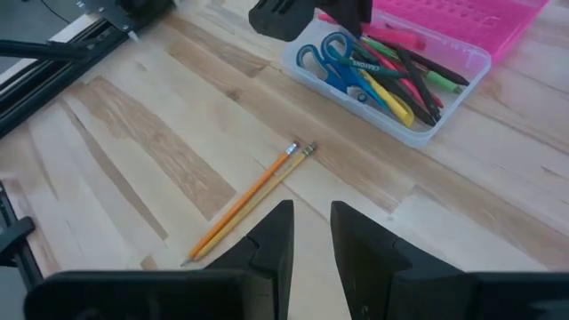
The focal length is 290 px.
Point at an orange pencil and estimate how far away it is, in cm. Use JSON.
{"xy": [283, 156], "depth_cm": 34.7}
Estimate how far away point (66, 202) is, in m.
0.392
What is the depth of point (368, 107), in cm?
31.8
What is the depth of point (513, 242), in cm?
25.8
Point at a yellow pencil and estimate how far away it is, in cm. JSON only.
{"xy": [276, 180], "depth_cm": 33.7}
